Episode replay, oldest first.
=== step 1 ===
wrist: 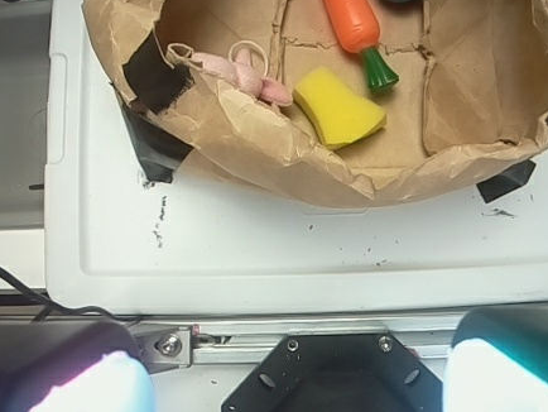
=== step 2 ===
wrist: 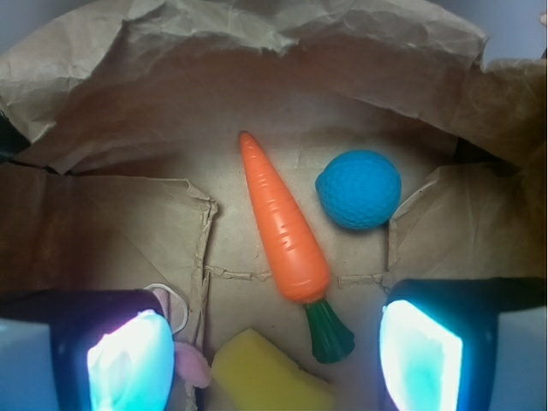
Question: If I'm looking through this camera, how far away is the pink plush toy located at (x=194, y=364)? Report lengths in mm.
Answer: around 136 millimeters

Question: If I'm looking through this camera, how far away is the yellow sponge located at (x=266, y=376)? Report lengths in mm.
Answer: around 131 millimeters

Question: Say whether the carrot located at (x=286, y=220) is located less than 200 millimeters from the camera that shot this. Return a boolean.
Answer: true

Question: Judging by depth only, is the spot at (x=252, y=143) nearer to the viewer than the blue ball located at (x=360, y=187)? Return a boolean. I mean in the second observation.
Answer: false

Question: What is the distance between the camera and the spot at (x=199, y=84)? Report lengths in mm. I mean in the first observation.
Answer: around 174 millimeters

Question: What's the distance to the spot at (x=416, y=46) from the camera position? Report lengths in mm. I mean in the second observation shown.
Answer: around 85 millimeters

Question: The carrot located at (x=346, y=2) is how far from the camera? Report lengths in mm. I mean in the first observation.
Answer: around 276 millimeters

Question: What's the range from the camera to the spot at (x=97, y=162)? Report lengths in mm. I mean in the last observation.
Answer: around 165 millimeters

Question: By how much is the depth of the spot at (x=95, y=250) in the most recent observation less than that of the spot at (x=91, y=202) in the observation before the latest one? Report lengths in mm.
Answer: 134 millimeters

